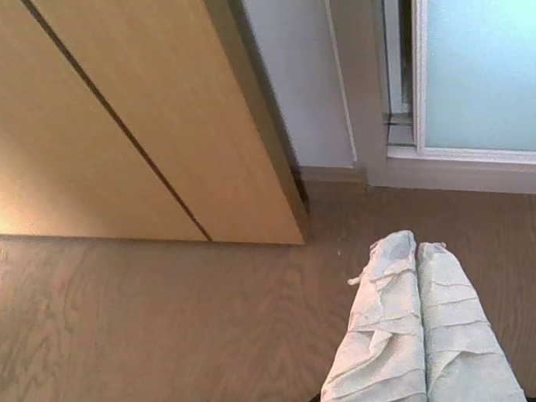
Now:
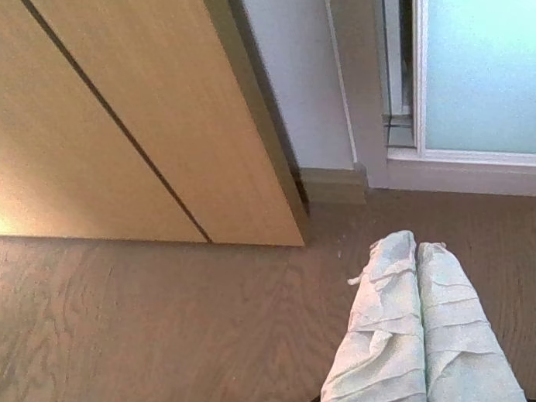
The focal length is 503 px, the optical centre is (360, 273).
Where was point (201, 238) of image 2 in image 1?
[201, 237]
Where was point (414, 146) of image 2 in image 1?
[413, 144]
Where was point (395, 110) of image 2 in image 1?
[395, 108]
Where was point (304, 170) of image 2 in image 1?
[303, 169]
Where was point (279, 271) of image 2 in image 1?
[279, 270]
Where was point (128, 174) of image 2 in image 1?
[128, 173]
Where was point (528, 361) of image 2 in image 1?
[528, 359]
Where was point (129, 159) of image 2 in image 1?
[129, 158]
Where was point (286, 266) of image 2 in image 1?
[287, 264]
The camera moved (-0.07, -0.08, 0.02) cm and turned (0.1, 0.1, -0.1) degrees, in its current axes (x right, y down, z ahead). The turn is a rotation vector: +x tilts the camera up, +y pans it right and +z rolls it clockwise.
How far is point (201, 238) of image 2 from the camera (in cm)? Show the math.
In image 1: (201, 237)
Lens distortion: small
Corrected for the turn = (201, 237) rotated by (-0.1, -0.1, 0.1) degrees = (200, 238)
Disparity in x = 200 - 201 = -1 px, too small to triangulate
Estimated depth ~ 79.0 cm
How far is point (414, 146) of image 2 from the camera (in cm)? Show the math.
In image 1: (413, 144)
Lens distortion: small
Corrected for the turn = (413, 144) rotated by (-0.1, -0.1, 0.1) degrees = (412, 145)
Disparity in x = 412 - 414 = -2 px, too small to triangulate
Estimated depth ~ 77.9 cm
